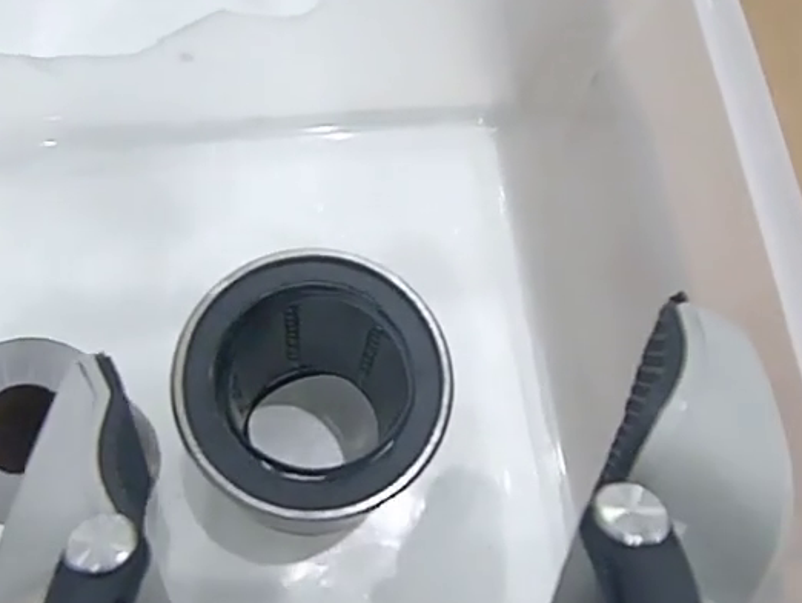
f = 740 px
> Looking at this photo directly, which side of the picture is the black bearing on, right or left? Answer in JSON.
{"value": "left"}
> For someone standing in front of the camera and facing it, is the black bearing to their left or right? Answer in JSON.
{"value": "right"}
